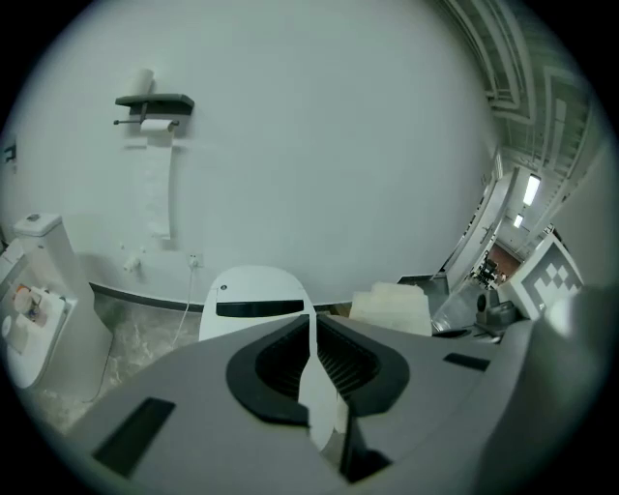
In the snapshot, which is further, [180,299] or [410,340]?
[180,299]

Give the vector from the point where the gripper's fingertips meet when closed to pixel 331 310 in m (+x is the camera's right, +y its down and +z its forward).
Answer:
(0.169, 0.470, 1.017)

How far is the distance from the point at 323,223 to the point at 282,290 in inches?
14.21

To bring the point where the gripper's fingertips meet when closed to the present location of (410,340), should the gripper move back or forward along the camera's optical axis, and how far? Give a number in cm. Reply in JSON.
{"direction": "back", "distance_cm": 4.9}

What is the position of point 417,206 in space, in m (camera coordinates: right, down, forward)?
(0.715, -0.270, 0.823)

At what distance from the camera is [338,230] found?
29.13 inches

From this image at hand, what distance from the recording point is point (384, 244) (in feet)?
2.991

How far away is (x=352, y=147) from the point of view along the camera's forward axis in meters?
0.527

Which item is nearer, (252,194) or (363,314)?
(363,314)

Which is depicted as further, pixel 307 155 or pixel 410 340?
pixel 307 155

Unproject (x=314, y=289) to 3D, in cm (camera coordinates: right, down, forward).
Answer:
(3.4, 28.1, 93.7)

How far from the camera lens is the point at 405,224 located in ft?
2.883

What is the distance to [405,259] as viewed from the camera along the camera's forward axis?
110.8cm

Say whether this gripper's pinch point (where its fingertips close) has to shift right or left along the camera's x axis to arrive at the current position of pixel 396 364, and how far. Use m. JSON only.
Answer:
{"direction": "right", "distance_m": 0.029}

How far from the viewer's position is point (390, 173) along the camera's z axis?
0.641 metres

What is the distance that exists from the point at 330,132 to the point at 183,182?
58.2cm

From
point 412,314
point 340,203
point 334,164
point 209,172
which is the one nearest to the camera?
point 412,314

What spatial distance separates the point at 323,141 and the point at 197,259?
74.6cm

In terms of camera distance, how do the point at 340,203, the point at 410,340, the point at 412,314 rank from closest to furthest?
the point at 410,340 < the point at 412,314 < the point at 340,203

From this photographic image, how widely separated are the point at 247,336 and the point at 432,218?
4.513 ft

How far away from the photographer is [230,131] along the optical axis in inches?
14.97

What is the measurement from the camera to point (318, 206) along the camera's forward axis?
2.077 feet

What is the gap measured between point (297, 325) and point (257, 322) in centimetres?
39.3

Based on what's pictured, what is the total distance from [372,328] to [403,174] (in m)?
0.873

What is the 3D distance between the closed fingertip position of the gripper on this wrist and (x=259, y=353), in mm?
61

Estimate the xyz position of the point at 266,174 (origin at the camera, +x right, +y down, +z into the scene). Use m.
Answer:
(-0.161, -0.271, 0.500)

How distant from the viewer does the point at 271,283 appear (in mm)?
531
